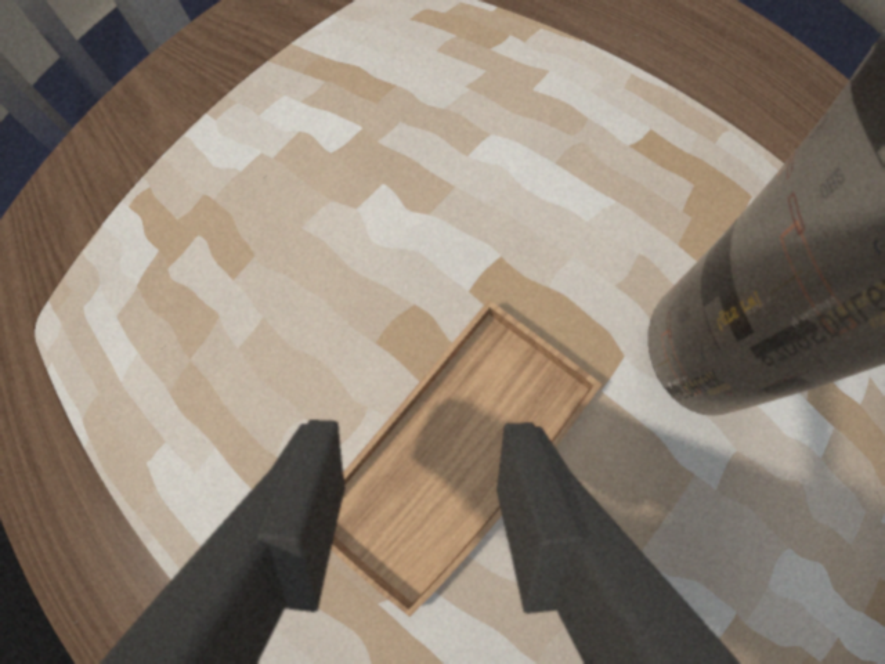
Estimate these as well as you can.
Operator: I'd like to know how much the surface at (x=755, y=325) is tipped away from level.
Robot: Around 90°
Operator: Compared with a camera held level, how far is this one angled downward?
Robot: Around 72°
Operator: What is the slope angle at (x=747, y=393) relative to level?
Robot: Around 90°
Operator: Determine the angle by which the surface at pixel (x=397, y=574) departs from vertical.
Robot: Around 90°
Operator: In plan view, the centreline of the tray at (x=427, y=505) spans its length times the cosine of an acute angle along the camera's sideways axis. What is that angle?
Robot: Around 50°
